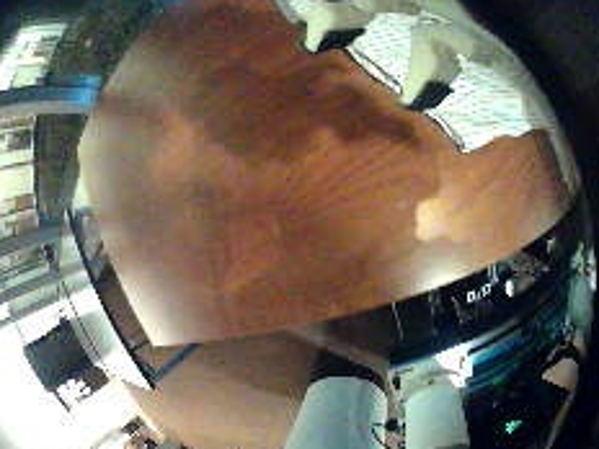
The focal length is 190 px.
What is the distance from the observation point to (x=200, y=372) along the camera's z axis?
1.338m

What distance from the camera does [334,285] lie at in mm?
196

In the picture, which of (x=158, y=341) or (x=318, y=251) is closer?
(x=318, y=251)

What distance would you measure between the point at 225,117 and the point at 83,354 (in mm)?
6011

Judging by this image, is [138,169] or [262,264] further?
[138,169]

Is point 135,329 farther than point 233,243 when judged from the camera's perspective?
Yes

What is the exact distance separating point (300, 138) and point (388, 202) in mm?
100

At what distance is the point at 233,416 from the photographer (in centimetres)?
129.5

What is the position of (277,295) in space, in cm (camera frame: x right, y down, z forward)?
(-2.3, 8.1, 21.3)

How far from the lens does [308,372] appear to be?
1027 millimetres

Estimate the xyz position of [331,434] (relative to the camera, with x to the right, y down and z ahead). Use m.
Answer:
(0.203, 0.839, 0.509)

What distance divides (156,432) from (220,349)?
5.640m

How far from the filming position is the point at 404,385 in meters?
0.217

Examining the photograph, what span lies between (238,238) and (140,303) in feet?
1.021

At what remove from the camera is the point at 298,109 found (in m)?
0.188

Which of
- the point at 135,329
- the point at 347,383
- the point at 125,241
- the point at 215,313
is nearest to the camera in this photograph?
the point at 215,313

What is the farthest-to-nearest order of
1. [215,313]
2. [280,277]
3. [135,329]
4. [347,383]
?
1. [135,329]
2. [347,383]
3. [215,313]
4. [280,277]

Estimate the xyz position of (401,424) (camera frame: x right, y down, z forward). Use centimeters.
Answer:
(21.4, 32.7, 21.1)

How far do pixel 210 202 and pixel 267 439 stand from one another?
8.152ft

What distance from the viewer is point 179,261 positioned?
249 mm

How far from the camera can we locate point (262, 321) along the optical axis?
0.729 ft

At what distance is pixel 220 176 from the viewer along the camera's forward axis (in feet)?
0.709

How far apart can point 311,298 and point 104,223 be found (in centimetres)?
47.4
